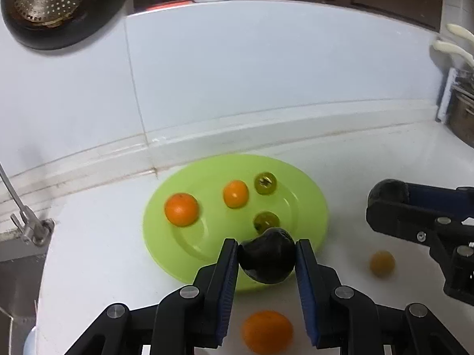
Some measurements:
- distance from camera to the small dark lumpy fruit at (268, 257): 10.8 cm
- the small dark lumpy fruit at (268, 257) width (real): 2.7 cm
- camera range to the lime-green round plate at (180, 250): 24.2 cm
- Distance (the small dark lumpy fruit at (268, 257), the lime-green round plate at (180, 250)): 16.6 cm
